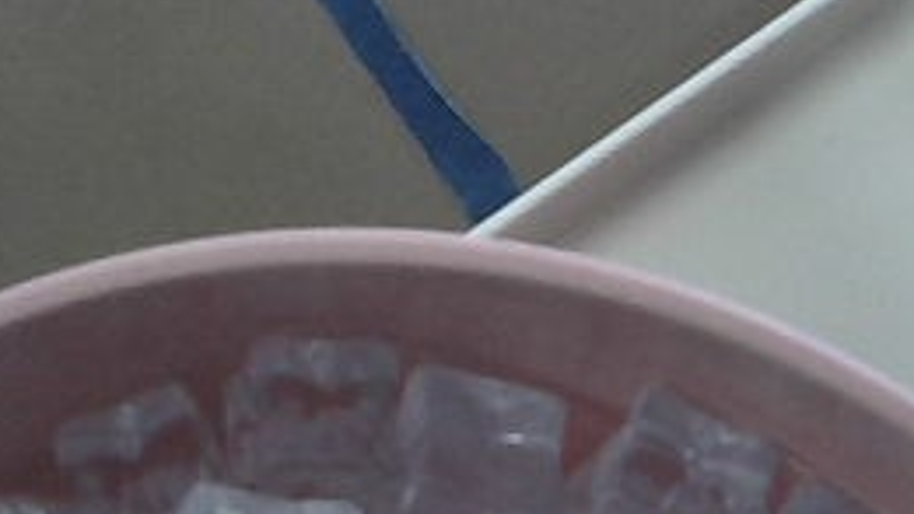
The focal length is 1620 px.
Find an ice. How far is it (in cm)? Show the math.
Location: (309, 400)
Edges: (227, 409), (391, 423)
Span in pixels = sqrt((391 - 227)^2 + (423 - 409)^2) = 165 px
Real span: about 2.1 cm
Distance from the camera = focal length * real span / span in pixels = 1620 * 2.1 / 165 = 20.6 cm
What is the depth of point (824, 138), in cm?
25.3
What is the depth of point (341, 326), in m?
0.196
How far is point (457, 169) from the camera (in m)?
0.261
